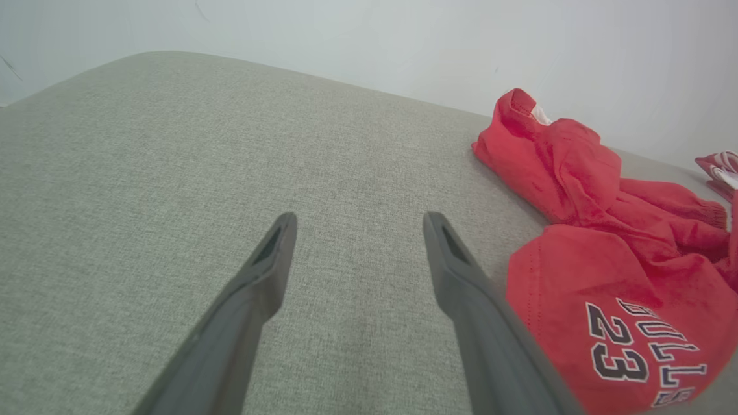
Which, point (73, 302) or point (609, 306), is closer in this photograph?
point (73, 302)

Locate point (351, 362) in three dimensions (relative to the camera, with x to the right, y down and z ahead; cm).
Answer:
(-0.9, 8.0, 15.9)

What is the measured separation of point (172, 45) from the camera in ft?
1.926

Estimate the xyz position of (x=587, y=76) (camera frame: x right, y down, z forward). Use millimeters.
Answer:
(421, -252, 606)

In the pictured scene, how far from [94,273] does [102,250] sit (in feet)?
0.053

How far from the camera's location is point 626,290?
0.620 feet

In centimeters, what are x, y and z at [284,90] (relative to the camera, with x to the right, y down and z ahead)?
(-10.0, -14.0, 37.1)

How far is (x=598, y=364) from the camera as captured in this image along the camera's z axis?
15.5 cm

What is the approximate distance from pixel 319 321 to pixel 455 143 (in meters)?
0.249

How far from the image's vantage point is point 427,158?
0.302 metres

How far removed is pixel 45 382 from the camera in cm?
12.2

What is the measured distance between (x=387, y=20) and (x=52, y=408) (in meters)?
0.641

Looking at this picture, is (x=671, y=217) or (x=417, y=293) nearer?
(x=417, y=293)

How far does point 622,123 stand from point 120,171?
84.5cm

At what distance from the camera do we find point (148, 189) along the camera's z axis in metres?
0.209

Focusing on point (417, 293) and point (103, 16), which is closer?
point (417, 293)

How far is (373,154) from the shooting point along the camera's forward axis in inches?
11.43

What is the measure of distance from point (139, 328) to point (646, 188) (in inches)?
15.74

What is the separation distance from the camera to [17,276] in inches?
5.88

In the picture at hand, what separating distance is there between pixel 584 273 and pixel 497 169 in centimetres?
12.5

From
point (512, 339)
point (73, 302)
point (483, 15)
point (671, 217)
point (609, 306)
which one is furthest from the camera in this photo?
point (483, 15)

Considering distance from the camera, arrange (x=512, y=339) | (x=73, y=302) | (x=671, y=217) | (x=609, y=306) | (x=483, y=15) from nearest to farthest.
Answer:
1. (x=512, y=339)
2. (x=73, y=302)
3. (x=609, y=306)
4. (x=671, y=217)
5. (x=483, y=15)

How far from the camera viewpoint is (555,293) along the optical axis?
0.178 metres
